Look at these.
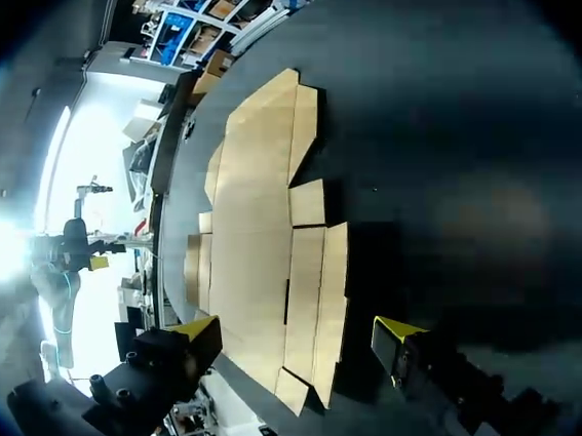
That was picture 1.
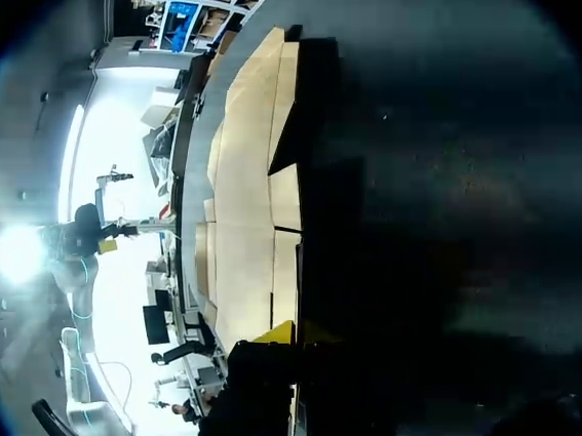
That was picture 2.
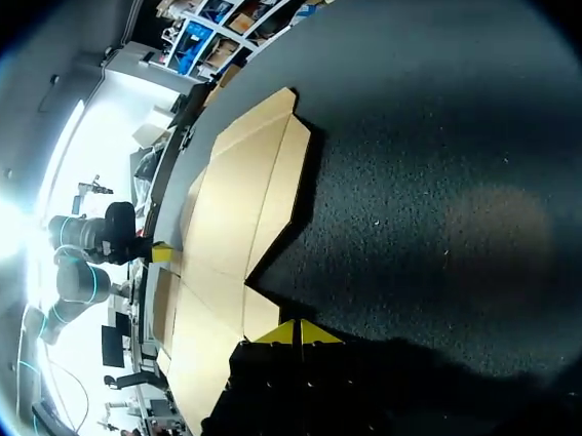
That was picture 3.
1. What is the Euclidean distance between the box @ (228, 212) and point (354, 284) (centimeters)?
14.5
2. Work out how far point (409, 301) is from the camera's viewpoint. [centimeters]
6.7
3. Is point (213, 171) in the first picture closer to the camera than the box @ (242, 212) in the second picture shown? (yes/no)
No.
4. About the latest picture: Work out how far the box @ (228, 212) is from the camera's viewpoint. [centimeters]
19.8
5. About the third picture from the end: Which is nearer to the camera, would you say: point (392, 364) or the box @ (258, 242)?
point (392, 364)
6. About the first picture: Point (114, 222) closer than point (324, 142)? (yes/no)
No.
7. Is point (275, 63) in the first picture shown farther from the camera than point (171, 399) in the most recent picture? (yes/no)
No.
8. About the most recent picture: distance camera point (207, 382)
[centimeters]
14.9
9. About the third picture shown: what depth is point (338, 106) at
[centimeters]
13.0
